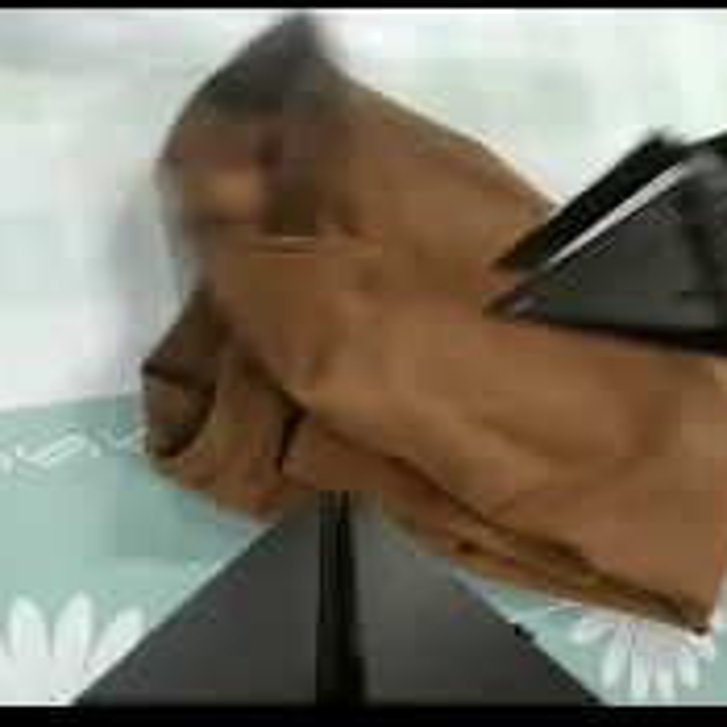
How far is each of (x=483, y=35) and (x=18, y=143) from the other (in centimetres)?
26.3

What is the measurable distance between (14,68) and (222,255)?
11.5 centimetres

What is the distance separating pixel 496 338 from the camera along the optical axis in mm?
452

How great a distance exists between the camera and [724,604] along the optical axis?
1.806 feet

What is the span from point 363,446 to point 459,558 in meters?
0.073

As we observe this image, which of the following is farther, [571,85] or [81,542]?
[571,85]

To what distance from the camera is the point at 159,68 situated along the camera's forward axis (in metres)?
0.441

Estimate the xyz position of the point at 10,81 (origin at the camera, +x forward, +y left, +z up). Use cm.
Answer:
(40.6, 14.4, 11.5)

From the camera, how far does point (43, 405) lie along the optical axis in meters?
0.386

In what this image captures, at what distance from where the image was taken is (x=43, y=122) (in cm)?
40.9

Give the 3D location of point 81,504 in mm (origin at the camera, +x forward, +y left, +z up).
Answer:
(385, 109, -55)

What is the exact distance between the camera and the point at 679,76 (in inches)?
24.32

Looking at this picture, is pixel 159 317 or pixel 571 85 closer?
pixel 159 317

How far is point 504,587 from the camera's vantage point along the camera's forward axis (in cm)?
47.6

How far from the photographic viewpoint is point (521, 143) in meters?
0.541

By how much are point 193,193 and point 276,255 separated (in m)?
0.044

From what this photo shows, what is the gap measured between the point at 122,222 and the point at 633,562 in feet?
0.898

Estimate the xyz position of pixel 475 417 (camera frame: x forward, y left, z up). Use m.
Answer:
(0.430, -0.048, -0.023)

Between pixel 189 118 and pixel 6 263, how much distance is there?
10.3 cm

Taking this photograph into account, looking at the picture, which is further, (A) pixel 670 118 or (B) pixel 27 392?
(A) pixel 670 118

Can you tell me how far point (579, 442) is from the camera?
454 millimetres
